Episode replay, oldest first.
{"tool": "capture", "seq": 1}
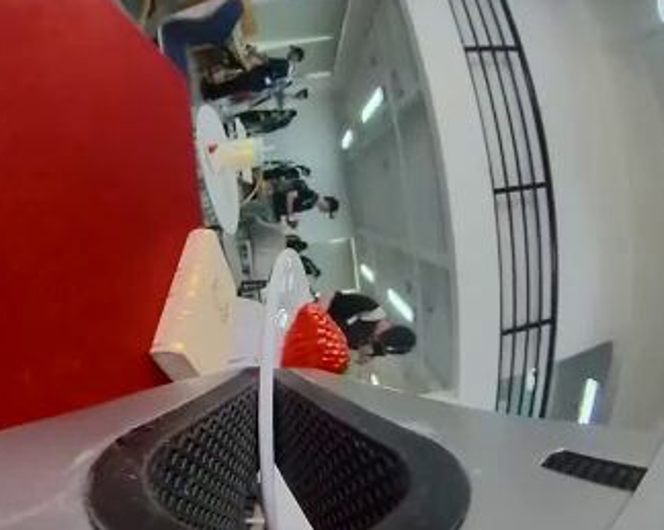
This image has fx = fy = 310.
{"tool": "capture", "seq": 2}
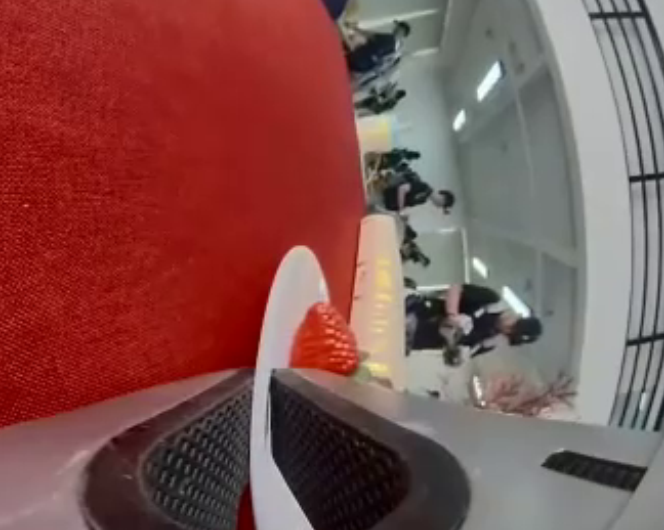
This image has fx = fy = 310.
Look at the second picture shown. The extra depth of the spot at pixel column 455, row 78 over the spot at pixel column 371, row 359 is 16 feet.
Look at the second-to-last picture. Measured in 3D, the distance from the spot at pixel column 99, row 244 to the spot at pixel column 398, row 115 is 13 feet.
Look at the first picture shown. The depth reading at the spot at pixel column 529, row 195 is 10 feet.
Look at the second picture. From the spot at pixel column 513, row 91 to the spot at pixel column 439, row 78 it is 8 feet.
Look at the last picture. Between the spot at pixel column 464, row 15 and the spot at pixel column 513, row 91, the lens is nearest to the spot at pixel column 513, row 91.
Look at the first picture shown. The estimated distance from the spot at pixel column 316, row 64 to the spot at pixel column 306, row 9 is 3 feet.
